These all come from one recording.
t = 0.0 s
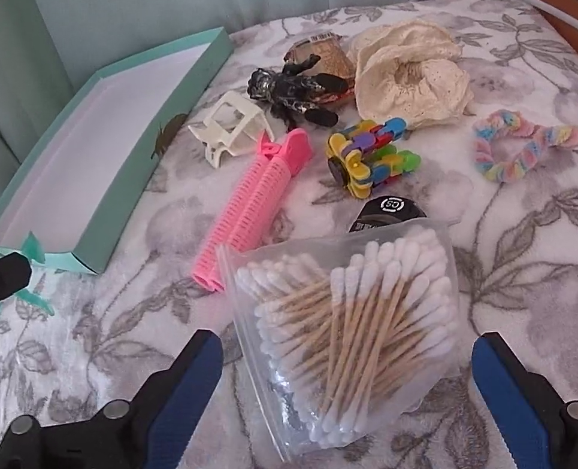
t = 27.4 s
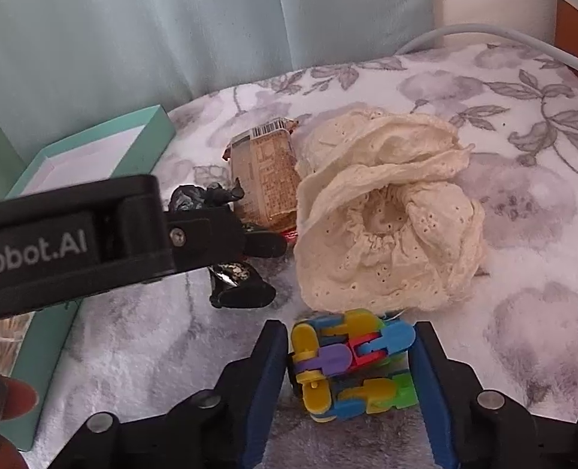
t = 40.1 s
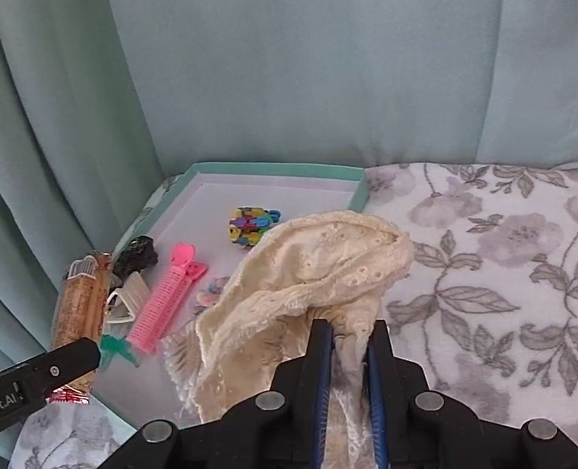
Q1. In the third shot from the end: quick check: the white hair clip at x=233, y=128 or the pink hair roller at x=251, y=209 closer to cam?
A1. The nearer one is the pink hair roller.

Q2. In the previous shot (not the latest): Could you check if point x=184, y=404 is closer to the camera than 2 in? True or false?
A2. False

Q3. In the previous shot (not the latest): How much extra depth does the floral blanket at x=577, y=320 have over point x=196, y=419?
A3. It's 1.4 in farther away.

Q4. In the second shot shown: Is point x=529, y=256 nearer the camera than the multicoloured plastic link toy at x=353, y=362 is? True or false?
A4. False

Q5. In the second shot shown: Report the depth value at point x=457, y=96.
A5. I'd say 8.7 in.

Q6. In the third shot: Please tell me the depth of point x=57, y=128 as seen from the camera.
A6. Point x=57, y=128 sits about 12.4 in away.

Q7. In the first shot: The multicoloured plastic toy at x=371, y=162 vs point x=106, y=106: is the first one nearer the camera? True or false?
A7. True

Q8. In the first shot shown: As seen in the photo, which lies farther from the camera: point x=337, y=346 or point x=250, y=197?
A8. Point x=250, y=197 is the more distant one.

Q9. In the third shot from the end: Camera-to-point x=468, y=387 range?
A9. The depth is 5.0 in.

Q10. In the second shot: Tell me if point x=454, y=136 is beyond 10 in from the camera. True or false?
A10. False

